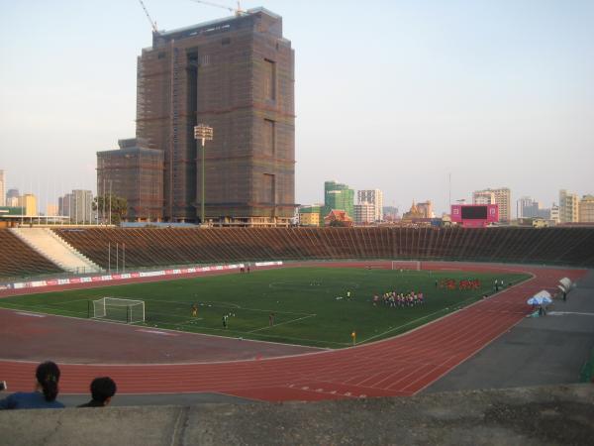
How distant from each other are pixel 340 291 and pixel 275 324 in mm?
23322

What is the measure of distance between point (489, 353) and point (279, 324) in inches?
710

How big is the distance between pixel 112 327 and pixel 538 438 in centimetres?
4625

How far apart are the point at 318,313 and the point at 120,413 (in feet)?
160

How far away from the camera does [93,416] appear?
15.3ft

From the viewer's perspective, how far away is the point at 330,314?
2056 inches

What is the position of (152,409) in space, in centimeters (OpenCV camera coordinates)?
(-127, 165, 484)

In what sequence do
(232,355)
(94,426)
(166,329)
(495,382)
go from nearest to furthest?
(94,426), (495,382), (232,355), (166,329)

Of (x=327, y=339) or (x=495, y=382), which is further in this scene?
(x=327, y=339)

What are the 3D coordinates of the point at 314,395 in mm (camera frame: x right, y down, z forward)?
(858, 8556, 27156)

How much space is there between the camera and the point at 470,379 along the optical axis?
29.7 meters

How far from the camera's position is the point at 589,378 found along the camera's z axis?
82.7 feet

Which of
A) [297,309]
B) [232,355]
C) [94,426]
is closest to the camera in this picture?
[94,426]

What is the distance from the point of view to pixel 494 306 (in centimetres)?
5650

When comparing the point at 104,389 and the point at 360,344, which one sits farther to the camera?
the point at 360,344

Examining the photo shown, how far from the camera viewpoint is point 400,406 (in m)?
5.03

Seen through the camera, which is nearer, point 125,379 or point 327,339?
point 125,379

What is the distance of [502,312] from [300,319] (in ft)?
64.8

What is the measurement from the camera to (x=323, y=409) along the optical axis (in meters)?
4.91

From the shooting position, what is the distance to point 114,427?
4.56 meters

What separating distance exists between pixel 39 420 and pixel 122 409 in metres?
0.66

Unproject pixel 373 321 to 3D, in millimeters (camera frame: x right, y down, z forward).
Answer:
(6756, 8674, 48281)

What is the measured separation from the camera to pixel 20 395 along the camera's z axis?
21.5 ft
